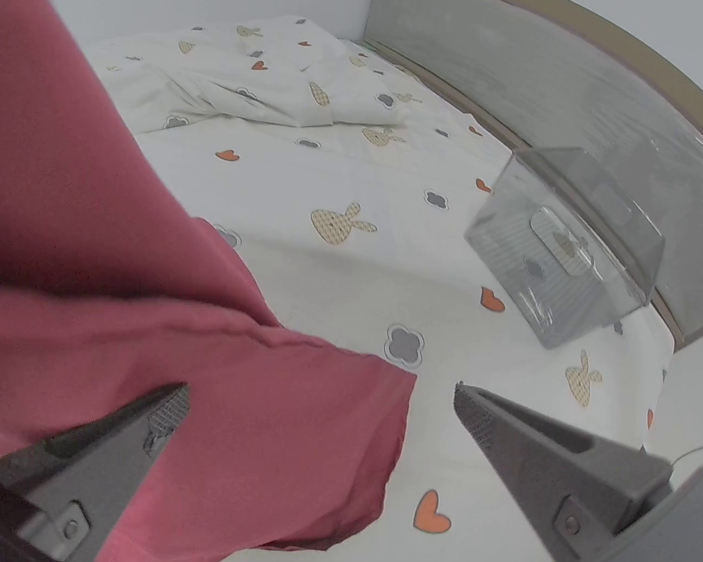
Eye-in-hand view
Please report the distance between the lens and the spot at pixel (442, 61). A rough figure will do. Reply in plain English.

In this image, the depth of the spot at pixel (442, 61) is roughly 73 centimetres.

